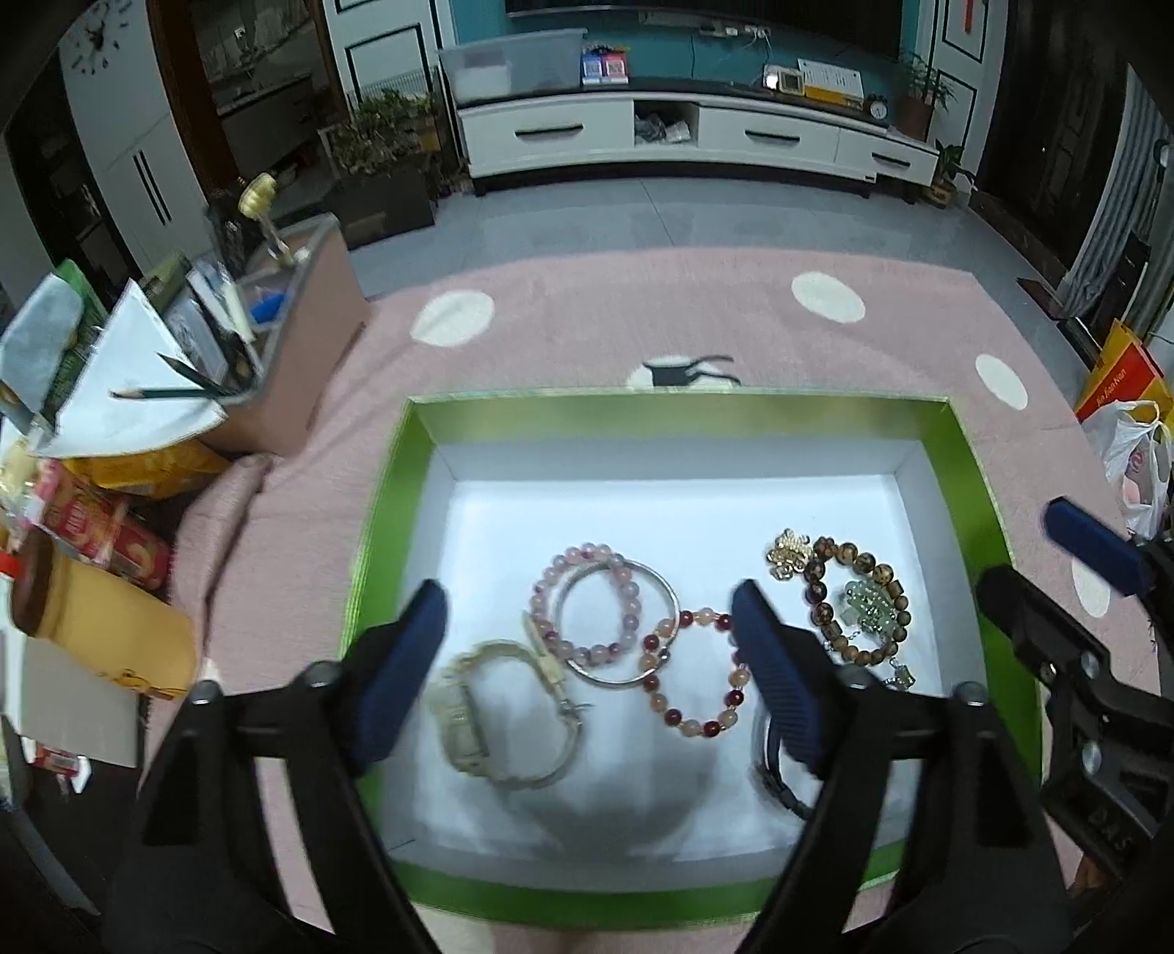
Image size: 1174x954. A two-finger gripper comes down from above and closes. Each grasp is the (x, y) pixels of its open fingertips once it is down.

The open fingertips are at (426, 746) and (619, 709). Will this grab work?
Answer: Yes

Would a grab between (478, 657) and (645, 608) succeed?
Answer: No

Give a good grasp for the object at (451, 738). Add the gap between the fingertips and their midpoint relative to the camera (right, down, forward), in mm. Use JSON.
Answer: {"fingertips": [[454, 774], [560, 628]], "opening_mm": 85, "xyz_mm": [-35, 105, 176]}

